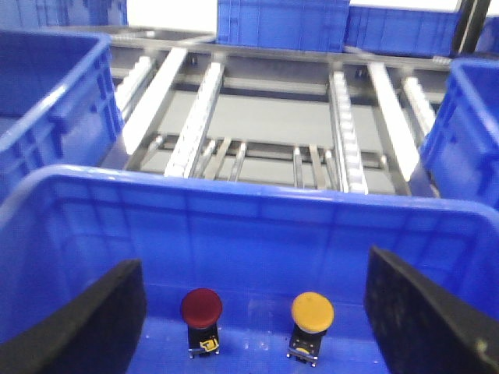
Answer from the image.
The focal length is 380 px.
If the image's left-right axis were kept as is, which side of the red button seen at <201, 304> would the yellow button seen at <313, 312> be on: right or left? Right.
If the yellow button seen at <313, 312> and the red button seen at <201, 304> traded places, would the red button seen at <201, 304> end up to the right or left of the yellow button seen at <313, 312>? Right.
